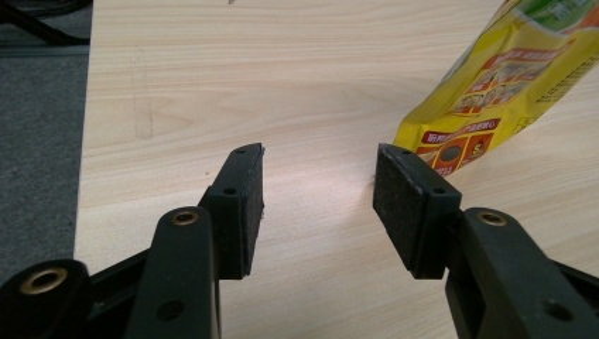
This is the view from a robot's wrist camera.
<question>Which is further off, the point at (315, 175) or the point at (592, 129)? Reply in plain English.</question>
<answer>the point at (592, 129)</answer>
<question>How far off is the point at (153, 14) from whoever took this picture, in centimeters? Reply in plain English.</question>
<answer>It's about 24 centimeters away.</answer>
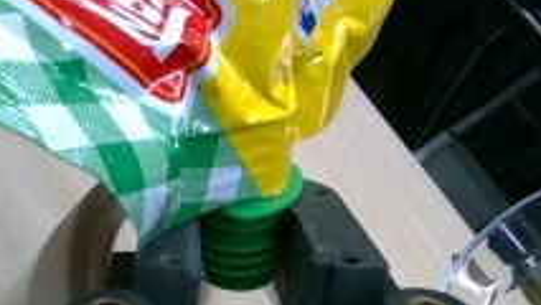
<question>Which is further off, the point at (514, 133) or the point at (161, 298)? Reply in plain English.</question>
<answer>the point at (514, 133)</answer>
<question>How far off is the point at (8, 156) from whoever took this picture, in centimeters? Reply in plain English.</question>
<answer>It's about 22 centimeters away.</answer>
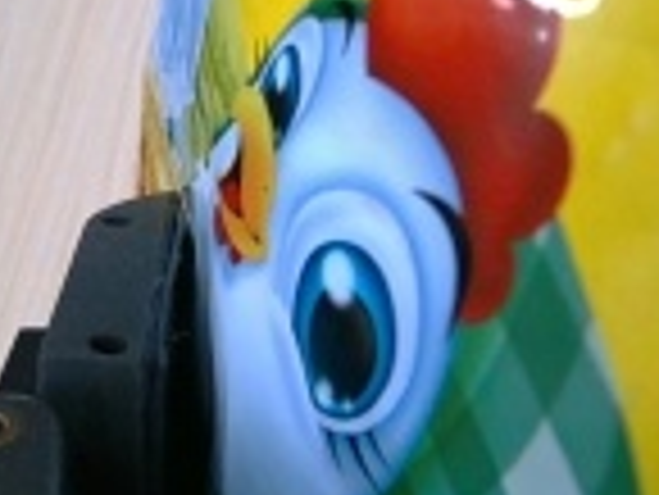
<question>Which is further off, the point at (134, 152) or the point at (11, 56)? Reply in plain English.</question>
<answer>the point at (11, 56)</answer>
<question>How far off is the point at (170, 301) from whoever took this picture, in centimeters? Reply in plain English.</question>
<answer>It's about 9 centimeters away.</answer>
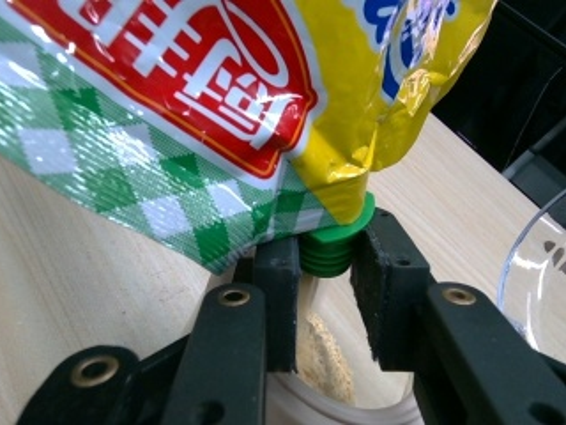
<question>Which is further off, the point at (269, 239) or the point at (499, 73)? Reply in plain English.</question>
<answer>the point at (499, 73)</answer>
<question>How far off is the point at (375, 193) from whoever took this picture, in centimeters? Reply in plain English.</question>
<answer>It's about 34 centimeters away.</answer>
